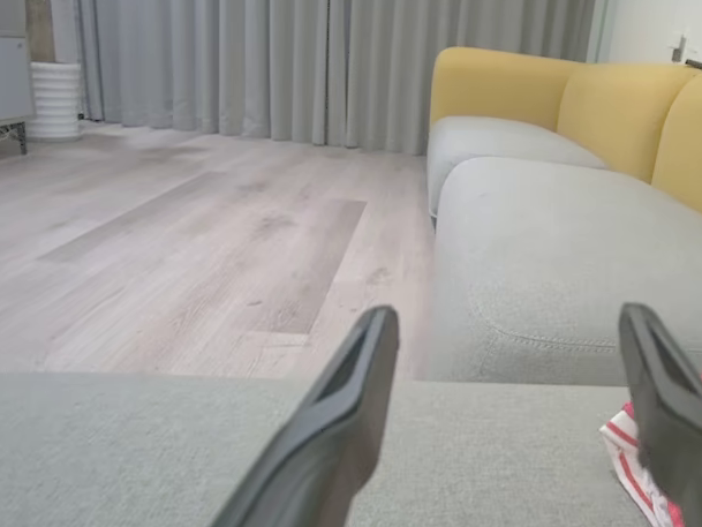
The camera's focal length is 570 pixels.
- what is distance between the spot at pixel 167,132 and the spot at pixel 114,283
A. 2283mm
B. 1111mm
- A. 2283mm
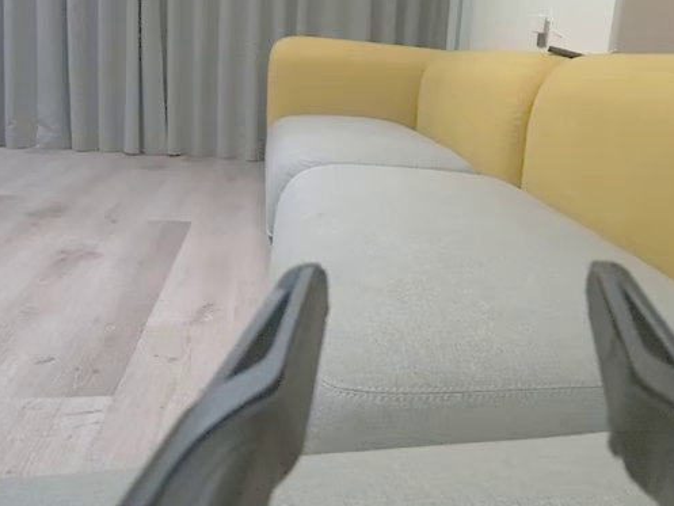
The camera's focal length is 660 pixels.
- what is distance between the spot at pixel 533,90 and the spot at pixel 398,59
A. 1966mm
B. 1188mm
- B. 1188mm
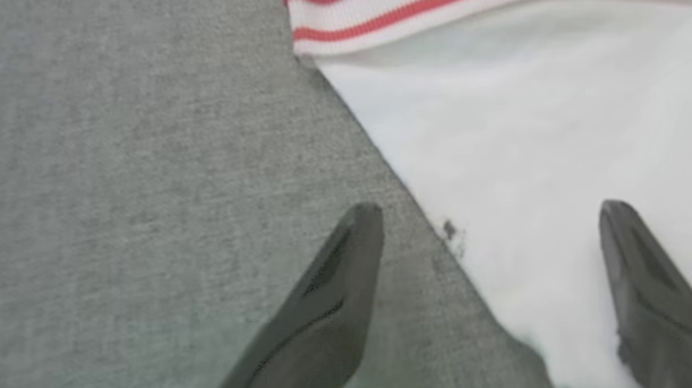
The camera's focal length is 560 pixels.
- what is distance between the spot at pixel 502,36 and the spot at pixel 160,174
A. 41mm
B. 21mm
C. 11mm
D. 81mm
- D. 81mm
